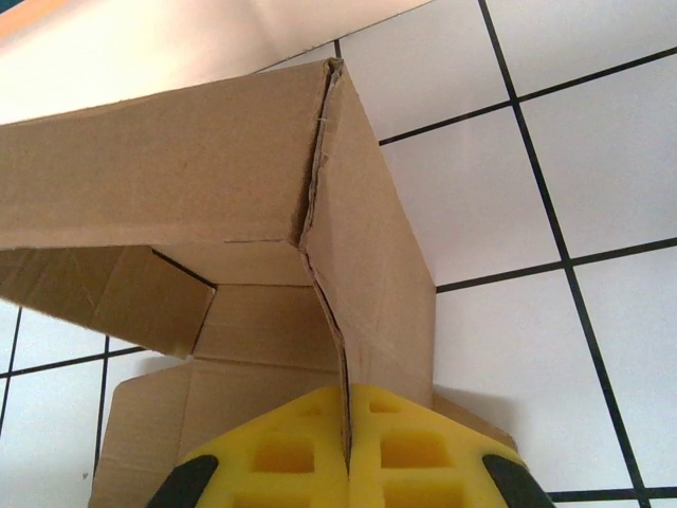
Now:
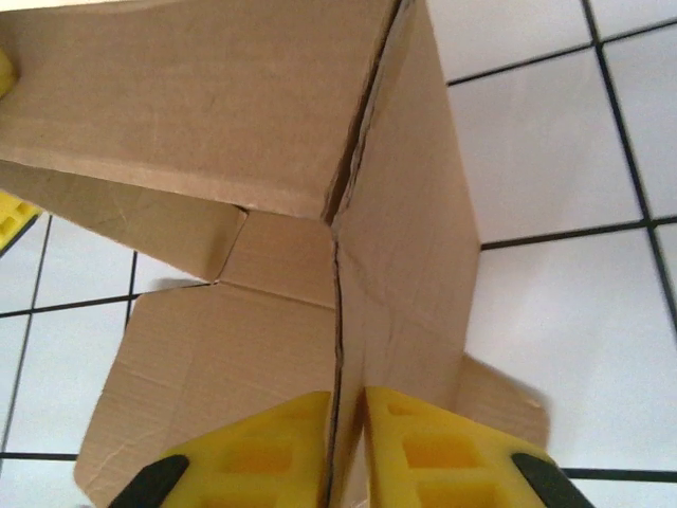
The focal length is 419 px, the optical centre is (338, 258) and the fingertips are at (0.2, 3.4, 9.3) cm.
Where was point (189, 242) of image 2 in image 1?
[159, 321]
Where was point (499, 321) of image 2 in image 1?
[457, 357]
